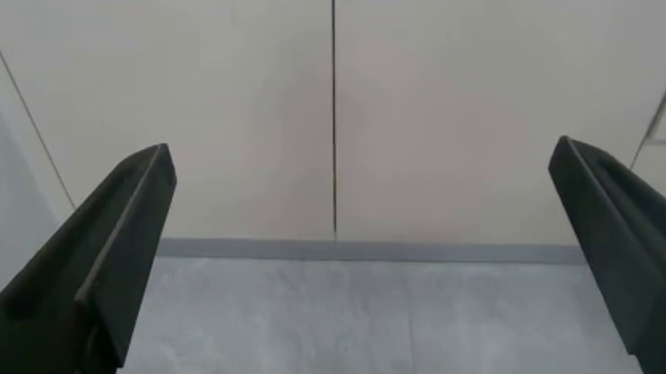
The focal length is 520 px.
Prompt: In terms of distance from the camera, does the spot at pixel (x=362, y=66) exceed the spot at pixel (x=171, y=301)?
(1) No
(2) Yes
Response: (1) No

Prompt: Give me the range from the camera to the spot at pixel (x=630, y=3).
(1) 116.0 cm
(2) 240.1 cm
(3) 496.6 cm
(4) 56.1 cm
Response: (4) 56.1 cm

Prompt: Which is closest to the camera between the spot at pixel (x=566, y=43) and the spot at pixel (x=211, y=322)?
(1) the spot at pixel (x=566, y=43)
(2) the spot at pixel (x=211, y=322)
Response: (1) the spot at pixel (x=566, y=43)

Prompt: What depth would a depth sensor at the camera report for the spot at pixel (x=518, y=199)?
(1) 44.5 cm
(2) 25.3 cm
(3) 137.5 cm
(4) 78.2 cm
Response: (4) 78.2 cm

Prompt: Camera-to-spot at pixel (x=137, y=78) range?
(1) 102.2 cm
(2) 167.3 cm
(3) 62.5 cm
(4) 38.2 cm
Response: (3) 62.5 cm

